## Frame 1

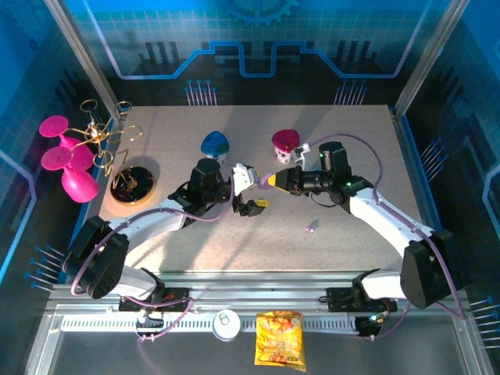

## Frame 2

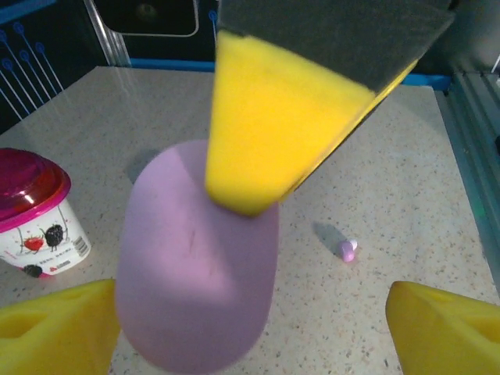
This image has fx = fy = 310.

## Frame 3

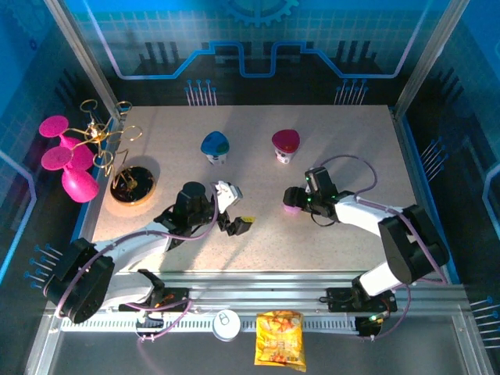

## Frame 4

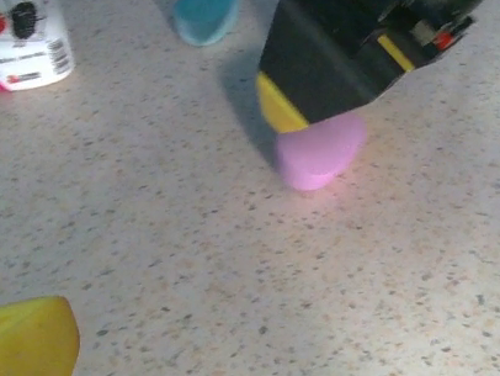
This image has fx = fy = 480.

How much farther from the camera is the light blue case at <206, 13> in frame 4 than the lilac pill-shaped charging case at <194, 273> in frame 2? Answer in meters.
0.287 m.

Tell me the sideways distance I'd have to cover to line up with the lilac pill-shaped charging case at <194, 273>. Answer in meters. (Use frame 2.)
0.014 m left.

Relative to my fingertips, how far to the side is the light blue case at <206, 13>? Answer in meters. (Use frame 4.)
0.083 m left.

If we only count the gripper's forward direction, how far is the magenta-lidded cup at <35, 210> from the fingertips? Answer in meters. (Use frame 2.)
0.137 m.

